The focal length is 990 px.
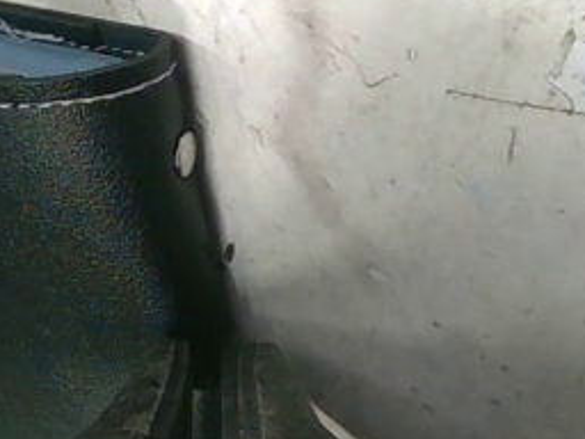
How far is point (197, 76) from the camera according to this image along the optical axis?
13.7 cm

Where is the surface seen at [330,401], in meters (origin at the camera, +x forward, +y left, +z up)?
(0.147, -0.005, -0.027)

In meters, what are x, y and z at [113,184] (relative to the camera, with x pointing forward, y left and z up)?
(0.135, 0.025, 0.005)

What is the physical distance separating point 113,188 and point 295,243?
0.026 metres

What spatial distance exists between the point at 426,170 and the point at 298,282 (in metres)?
0.034

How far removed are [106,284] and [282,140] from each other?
0.117 ft

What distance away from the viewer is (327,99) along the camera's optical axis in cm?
12.0

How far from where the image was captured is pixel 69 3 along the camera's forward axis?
6.01 inches

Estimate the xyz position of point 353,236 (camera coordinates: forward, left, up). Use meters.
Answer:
(0.128, -0.008, -0.002)

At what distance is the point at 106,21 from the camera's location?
0.469ft

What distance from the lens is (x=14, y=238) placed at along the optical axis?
145 millimetres

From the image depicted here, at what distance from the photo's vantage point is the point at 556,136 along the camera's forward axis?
99 mm

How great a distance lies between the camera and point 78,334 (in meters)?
0.152

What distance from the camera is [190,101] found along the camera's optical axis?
140mm

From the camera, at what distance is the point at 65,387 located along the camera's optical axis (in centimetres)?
16.0
